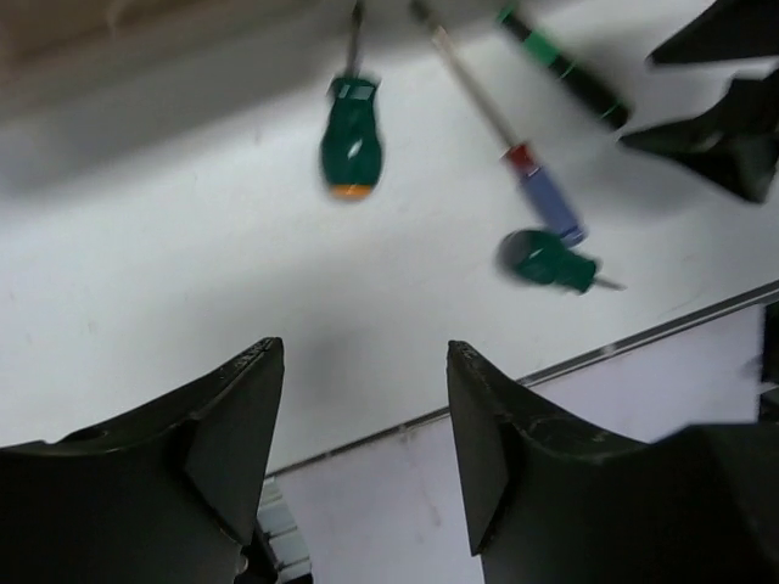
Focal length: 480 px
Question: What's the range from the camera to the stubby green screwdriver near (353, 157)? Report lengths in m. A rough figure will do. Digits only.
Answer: 0.25

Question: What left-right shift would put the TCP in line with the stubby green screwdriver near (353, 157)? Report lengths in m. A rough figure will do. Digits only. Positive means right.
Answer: -0.01

